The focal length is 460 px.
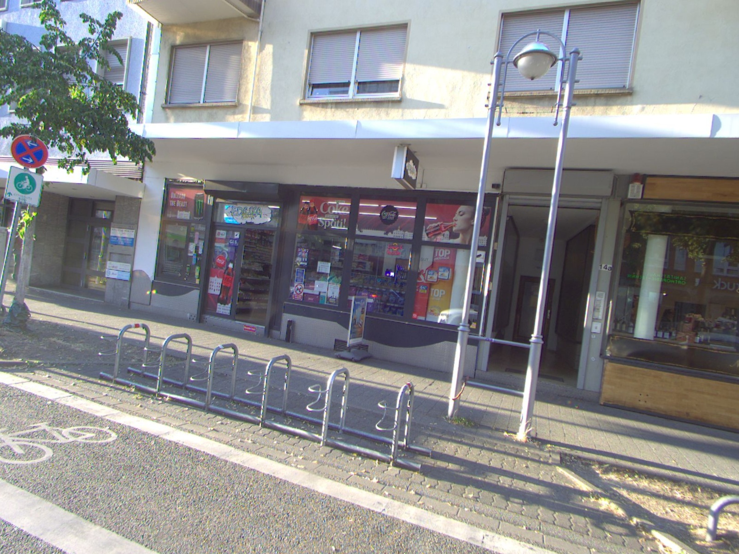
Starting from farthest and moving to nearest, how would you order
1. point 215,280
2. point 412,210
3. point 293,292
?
point 215,280, point 293,292, point 412,210

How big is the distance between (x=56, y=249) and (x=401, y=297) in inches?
420

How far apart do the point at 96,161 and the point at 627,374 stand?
1308 cm

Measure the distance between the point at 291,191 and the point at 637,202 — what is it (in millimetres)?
6417

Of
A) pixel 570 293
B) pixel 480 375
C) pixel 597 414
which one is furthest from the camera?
pixel 570 293

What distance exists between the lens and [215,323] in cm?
1038

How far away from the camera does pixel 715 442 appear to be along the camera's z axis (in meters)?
6.27

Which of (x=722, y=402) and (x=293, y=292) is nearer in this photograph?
(x=722, y=402)

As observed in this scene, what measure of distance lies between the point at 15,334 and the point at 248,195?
4958mm

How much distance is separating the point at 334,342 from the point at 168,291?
4617mm

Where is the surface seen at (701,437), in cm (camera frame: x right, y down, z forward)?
(460, 214, 649)

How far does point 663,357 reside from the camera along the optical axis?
24.0ft

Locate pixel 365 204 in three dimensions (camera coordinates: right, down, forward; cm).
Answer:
(-10, -141, 923)

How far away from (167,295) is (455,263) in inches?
275

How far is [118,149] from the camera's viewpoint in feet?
21.0

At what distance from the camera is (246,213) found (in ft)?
33.6

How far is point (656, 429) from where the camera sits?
21.4 ft

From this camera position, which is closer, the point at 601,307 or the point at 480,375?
the point at 601,307

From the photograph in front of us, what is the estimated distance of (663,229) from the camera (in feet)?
24.3

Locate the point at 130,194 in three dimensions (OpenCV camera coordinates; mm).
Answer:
(-5884, -1958, 10995)

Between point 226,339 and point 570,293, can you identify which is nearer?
point 226,339

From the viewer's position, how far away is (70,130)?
6.64 metres

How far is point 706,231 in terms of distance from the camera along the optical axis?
7.22 m
